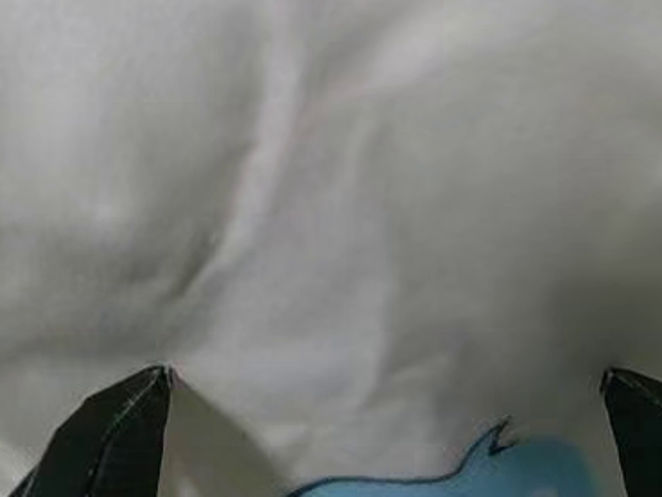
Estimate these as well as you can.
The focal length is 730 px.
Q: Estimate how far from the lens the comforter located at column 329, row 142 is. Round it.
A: 9 centimetres
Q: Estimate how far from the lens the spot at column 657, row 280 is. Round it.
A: 10 centimetres
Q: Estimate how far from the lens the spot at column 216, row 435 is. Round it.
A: 11 centimetres
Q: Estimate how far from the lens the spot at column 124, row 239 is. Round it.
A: 9 centimetres
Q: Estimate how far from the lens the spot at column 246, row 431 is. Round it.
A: 11 centimetres
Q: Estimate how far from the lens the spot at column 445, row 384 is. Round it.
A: 11 centimetres
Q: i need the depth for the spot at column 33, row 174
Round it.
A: 8 centimetres
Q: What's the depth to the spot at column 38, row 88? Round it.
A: 8 centimetres
